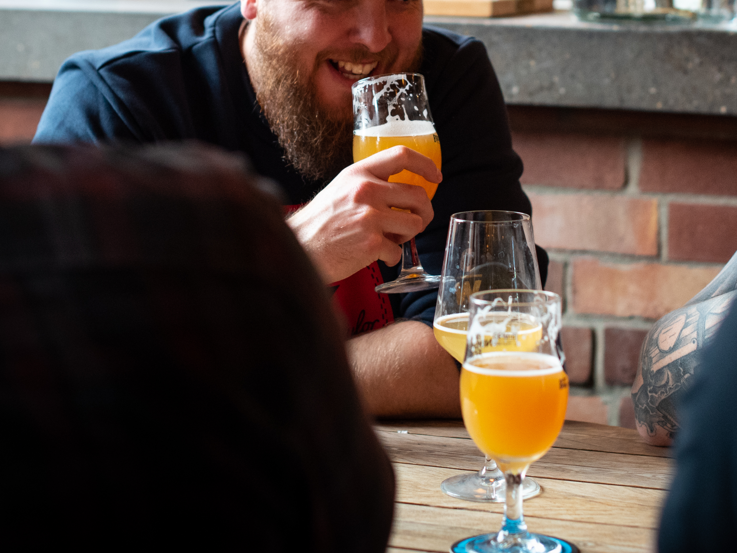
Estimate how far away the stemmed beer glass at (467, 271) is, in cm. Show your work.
Edge pixels: (502, 210), (456, 497)
Real size ≈ 26.2 cm
Size in pixels = sqrt((502 - 456)^2 + (497 - 210)^2) = 291 px
Focal length ≈ 1400 px
Depth = focal length * real size / size in pixels = 1400 * 26.2 / 291 = 126.0 cm
